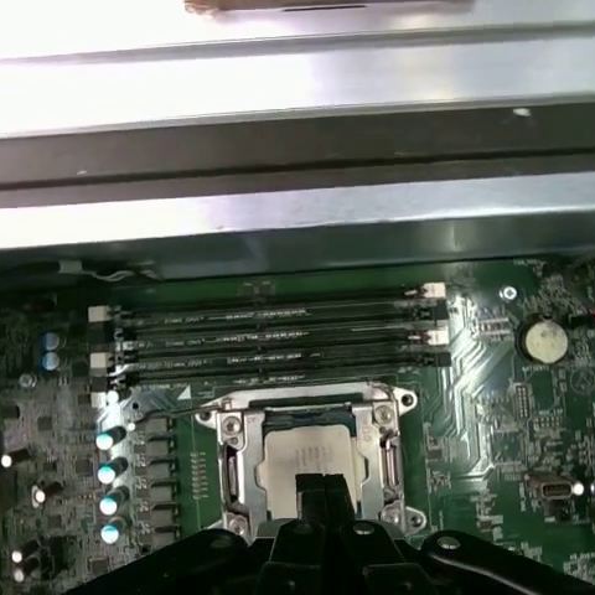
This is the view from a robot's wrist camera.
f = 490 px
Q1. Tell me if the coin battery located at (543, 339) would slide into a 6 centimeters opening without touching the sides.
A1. Yes

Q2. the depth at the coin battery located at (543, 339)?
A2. 8.9 inches

